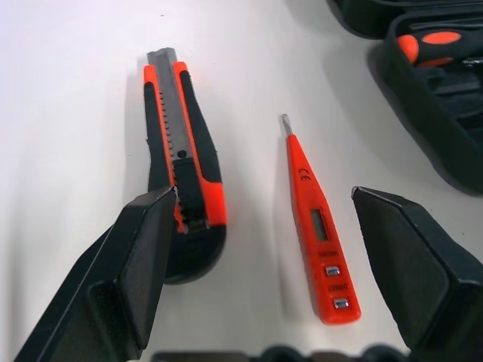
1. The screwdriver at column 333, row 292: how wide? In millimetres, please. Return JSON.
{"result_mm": 18}
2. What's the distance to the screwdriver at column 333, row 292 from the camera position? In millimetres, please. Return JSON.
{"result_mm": 130}
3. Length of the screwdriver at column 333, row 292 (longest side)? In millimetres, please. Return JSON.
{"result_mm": 98}
